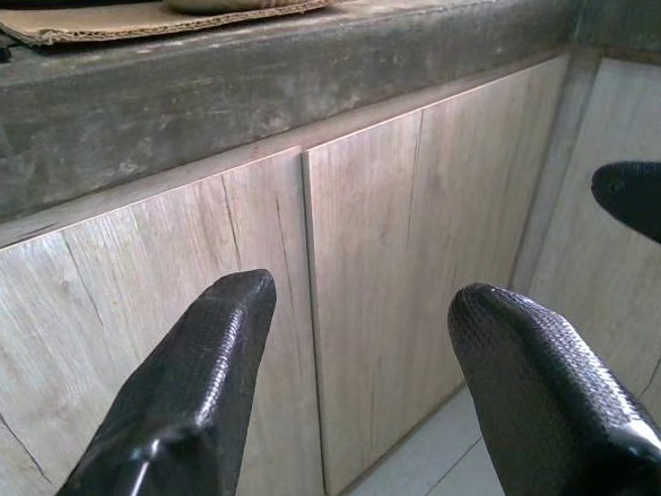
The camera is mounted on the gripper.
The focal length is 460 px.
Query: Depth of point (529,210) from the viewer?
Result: 0.817 m.
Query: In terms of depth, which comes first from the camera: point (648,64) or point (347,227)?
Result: Point (347,227).
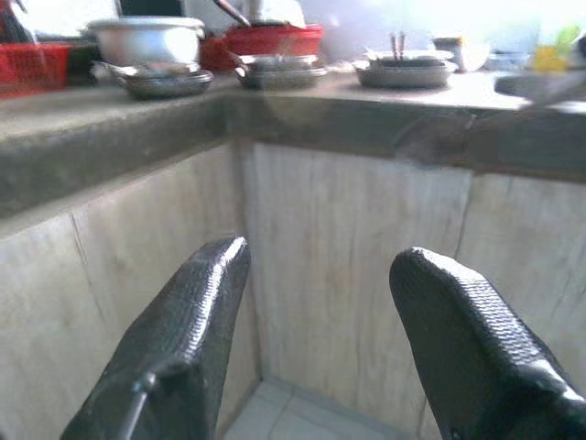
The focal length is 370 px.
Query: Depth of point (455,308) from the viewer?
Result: 0.070 m.
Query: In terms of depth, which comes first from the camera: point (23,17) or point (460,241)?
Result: Point (460,241).
